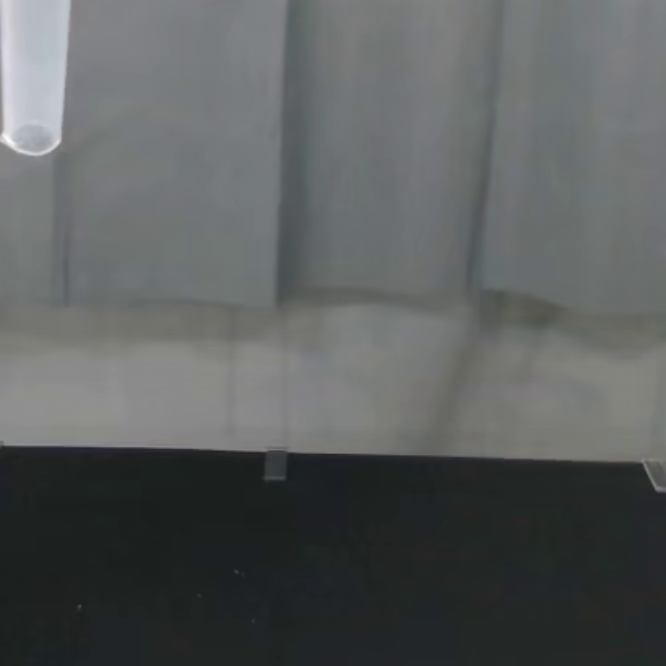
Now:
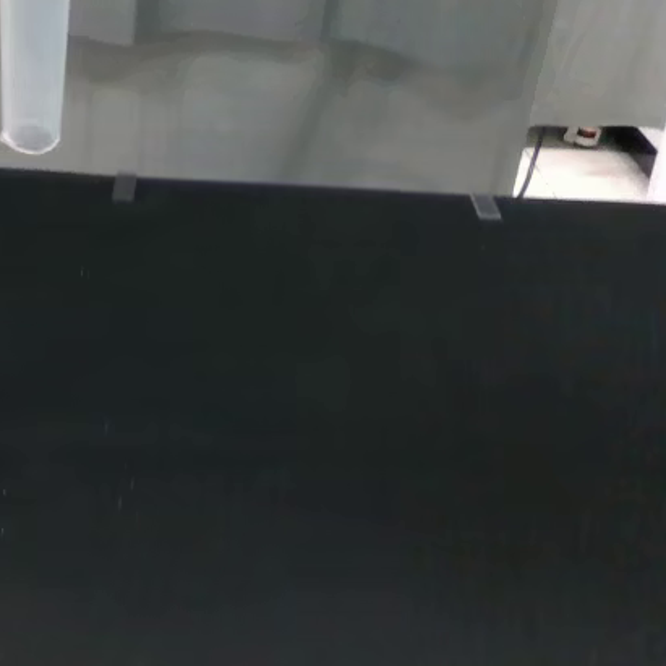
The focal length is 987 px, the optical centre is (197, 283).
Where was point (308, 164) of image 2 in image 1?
[461, 410]
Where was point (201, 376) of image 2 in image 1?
out of view
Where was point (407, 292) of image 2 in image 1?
[588, 587]
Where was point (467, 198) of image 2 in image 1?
[640, 467]
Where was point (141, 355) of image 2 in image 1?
out of view
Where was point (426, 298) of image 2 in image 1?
[611, 595]
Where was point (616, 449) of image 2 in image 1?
out of view
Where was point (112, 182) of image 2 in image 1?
[263, 458]
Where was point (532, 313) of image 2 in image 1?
out of view
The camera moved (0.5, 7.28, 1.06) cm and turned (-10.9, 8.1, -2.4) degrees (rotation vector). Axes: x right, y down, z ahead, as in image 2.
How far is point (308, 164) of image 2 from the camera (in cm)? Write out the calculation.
Same point in image 1: (461, 410)
Lens distortion: small
With the camera's turn undone = (461, 410) rotated by (10.9, -8.1, 2.4) degrees = (313, 228)
Parallax in y = 228 - 164 = 64 px
Pixels from centre = 228 - 283 = -55 px
Depth = (focal length * move down - pixels from centre * move ahead) / parallax = (987 * 7.28 - (-55) * 1.06) / 64 = (7185.36 - (-58.3)) / 64 = 7243.66 / 64 = 113.2 cm
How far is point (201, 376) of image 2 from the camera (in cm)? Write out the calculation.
Same point in image 1: out of view, so can't triangulate
Depth by eye: about 61.4 cm
